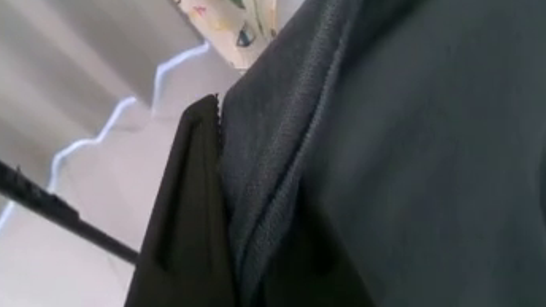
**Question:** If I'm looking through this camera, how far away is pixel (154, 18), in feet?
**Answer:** 4.4 ft

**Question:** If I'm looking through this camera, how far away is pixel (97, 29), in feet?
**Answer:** 4.1 ft

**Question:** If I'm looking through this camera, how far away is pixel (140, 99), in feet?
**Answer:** 4.7 ft

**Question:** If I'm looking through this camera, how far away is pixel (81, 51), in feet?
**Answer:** 4.1 ft

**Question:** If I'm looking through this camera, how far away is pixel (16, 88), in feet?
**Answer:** 3.9 ft

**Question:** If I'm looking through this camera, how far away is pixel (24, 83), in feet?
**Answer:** 4.0 ft

